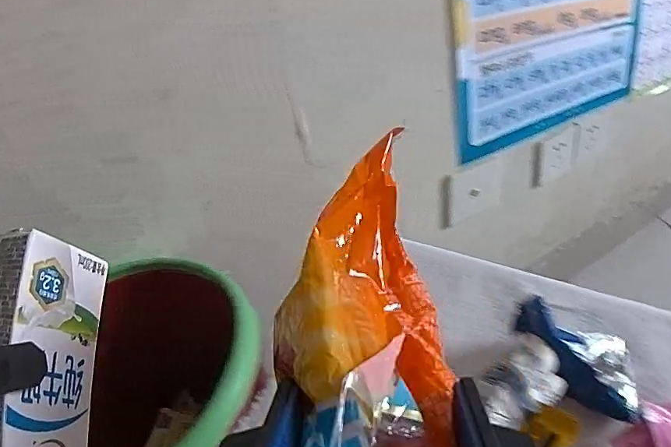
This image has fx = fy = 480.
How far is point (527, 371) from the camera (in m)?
0.293
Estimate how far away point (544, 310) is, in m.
0.312
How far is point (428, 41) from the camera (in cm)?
47.5
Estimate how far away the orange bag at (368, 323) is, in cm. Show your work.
Real size ≈ 4.5 cm
Endpoints: (274, 343), (434, 310)
Apparent size = sqrt((434 - 274)^2 + (343 - 310)^2) = 163 px
Depth = focal length * real size / apparent size = 480 * 4.5 / 163 = 13.3 cm
